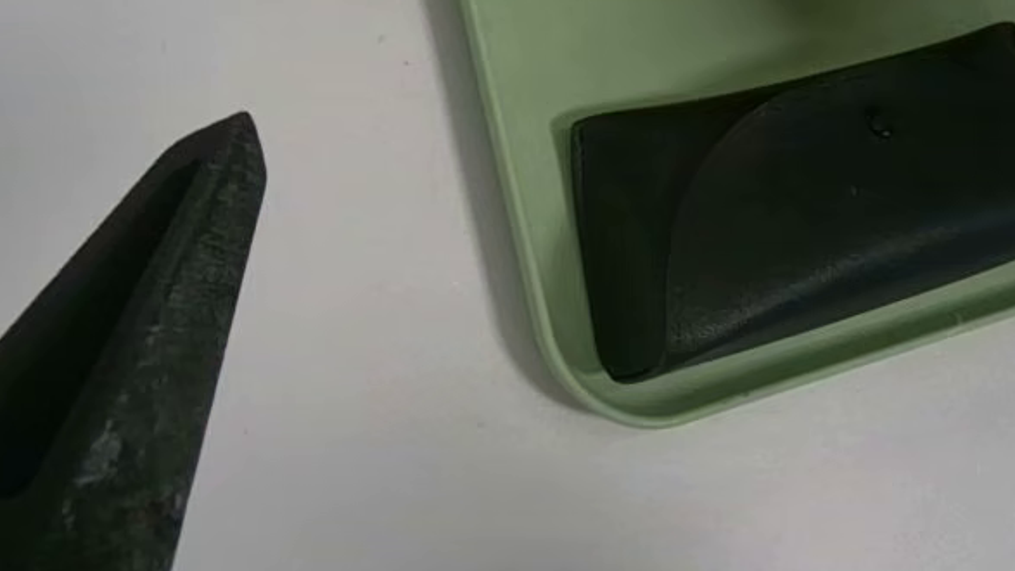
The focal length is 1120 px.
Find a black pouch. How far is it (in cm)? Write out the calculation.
Location: (784, 205)
Edge pixels: (810, 77), (863, 310)
Size in pixels = √((863 − 810)² + (310 − 77)²) = 239 px
Real size ≈ 6.6 cm
Distance from the camera = focal length × real size ÷ size in pixels = 1120 × 6.6 ÷ 239 = 30.9 cm
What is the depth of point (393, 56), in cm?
30.1
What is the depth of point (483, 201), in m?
0.31
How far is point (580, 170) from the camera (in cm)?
30.6
